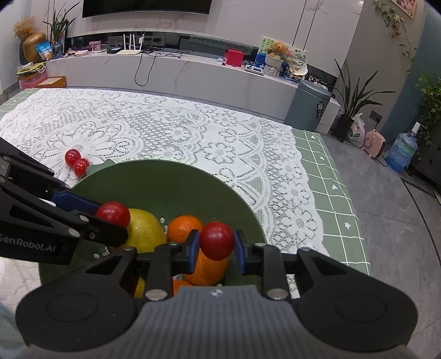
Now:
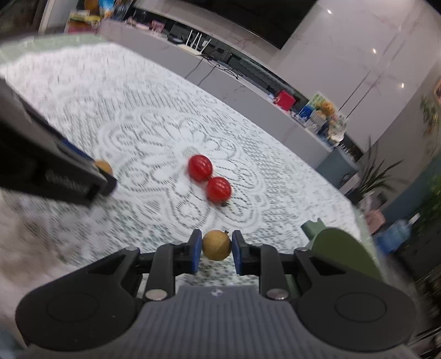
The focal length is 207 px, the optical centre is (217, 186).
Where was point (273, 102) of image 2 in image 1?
[222, 64]
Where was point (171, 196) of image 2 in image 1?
hidden
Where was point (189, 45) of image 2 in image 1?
[127, 48]
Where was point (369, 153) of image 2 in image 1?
[342, 76]
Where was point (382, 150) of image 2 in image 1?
[354, 69]
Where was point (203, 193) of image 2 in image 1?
[76, 174]
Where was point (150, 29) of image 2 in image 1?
[90, 50]
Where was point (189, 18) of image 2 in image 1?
[118, 25]
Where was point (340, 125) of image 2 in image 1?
[299, 59]
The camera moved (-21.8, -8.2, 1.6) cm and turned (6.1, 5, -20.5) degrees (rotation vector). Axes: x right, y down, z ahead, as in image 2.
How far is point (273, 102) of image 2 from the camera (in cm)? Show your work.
Match in image 1: (222, 64)
Lens distortion: too large to triangulate
Depth ≈ 144.9 cm
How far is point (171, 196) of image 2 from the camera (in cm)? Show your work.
Match in image 1: hidden, so can't triangulate
Depth ≈ 21.9 cm
